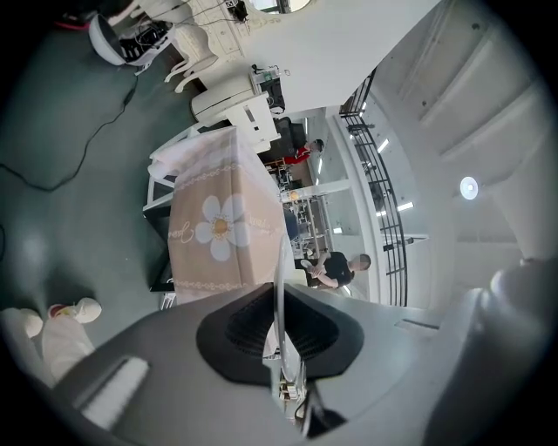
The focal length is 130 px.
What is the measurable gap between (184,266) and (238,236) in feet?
0.684

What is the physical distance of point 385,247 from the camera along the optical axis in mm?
2916

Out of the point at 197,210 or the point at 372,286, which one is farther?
the point at 372,286

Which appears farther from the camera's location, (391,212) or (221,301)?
(391,212)

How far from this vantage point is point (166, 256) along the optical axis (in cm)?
65.8

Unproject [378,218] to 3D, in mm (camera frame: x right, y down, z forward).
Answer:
(2689, -54, 3066)

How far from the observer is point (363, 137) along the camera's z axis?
3.238 metres

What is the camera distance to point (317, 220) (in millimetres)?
3587

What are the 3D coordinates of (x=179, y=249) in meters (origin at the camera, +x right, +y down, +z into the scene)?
(-0.299, 0.088, 0.336)

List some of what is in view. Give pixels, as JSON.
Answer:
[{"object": "plate", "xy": [281, 253]}]

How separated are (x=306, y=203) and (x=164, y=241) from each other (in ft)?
10.944

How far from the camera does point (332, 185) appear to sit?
10.167ft

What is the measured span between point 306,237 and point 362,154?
2.882m

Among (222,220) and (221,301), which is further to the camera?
(222,220)

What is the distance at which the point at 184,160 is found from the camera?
1.213 ft

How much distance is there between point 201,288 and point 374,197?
13.310 ft

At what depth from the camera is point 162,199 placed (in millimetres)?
521

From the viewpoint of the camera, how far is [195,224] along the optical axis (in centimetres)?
32.6
